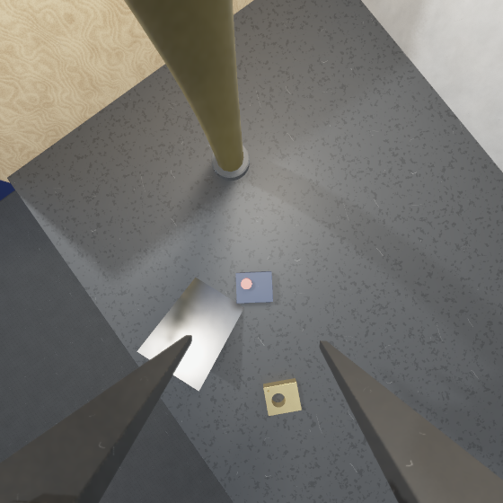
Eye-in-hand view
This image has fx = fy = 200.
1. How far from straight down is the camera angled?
2°.
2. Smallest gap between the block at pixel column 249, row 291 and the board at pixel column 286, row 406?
18.5 cm.
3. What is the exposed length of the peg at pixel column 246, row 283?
1.1 cm.
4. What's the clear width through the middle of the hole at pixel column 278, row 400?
3.1 cm.
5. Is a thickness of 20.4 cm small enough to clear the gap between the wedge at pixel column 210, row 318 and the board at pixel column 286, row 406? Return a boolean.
False
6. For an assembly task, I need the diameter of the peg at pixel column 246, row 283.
2.3 cm.
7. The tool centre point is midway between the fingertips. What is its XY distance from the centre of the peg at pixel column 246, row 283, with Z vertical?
1.7 cm.
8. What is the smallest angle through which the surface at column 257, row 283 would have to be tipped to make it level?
0°.
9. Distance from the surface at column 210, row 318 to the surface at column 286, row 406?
25.9 cm.
